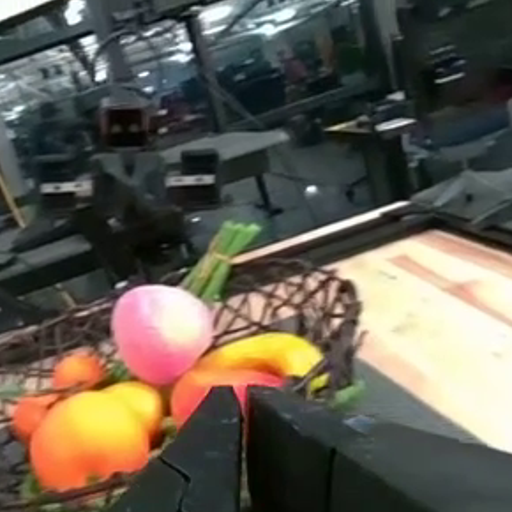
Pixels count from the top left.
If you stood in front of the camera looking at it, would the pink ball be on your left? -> no
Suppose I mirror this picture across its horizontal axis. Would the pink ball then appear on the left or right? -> left
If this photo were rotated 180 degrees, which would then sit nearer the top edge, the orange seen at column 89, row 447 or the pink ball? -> the orange
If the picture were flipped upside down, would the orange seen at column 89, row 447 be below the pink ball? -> no
